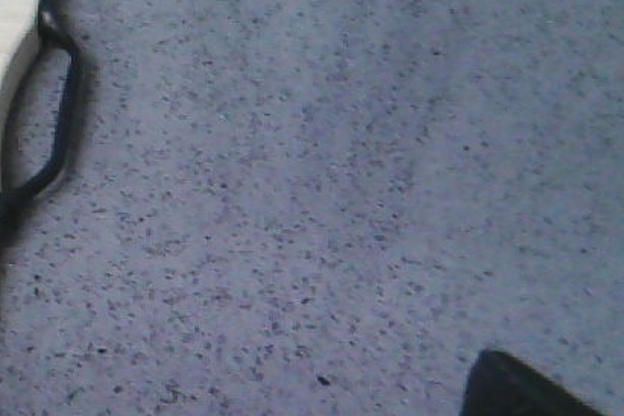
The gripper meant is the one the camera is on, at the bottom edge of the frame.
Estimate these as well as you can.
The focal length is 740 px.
1. what's the side-to-side gap from the fingers to the black handle @ (6,207)
Options: 7 cm to the left | 7 cm to the right
7 cm to the left
2. how far forward must the claw go to be level with the black handle @ (6,207)
Options: 15 cm | 21 cm
15 cm
